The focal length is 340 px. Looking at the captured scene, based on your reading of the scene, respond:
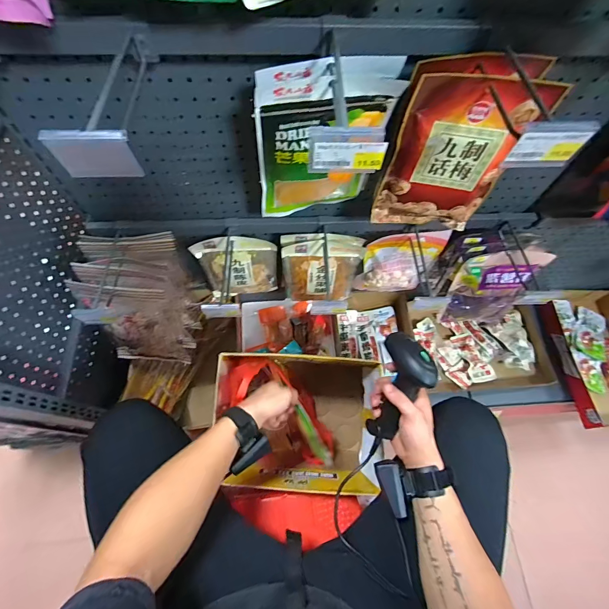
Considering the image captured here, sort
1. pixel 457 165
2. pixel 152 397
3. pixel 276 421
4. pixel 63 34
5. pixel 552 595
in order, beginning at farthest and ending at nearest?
pixel 552 595, pixel 152 397, pixel 276 421, pixel 457 165, pixel 63 34

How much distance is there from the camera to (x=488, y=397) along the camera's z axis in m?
0.968

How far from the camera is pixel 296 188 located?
0.532 meters

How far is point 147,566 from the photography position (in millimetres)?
342

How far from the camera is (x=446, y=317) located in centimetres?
82.9

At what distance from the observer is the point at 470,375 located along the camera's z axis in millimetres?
967

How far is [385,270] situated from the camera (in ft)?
2.579

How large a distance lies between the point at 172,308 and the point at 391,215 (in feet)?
1.562

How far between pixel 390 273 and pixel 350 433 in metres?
0.408

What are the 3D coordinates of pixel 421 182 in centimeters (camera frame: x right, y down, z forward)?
(17.2, -17.9, 49.2)

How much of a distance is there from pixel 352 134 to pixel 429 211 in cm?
30.8

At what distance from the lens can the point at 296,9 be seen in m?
0.366

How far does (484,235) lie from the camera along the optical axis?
0.714m

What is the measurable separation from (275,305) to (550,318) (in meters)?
0.860

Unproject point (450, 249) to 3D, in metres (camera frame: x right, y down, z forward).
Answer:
(0.334, -0.127, 0.768)

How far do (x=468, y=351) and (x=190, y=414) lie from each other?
815mm

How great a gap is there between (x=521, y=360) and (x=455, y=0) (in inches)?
36.69

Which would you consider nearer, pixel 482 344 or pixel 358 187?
pixel 358 187

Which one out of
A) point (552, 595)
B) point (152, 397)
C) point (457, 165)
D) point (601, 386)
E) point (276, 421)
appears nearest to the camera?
point (457, 165)

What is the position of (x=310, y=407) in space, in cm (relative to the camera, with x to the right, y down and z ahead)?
(1.4, 25.4, 82.9)

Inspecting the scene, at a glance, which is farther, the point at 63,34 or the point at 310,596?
the point at 310,596

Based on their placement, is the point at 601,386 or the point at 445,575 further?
the point at 601,386

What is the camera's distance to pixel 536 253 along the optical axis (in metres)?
0.668
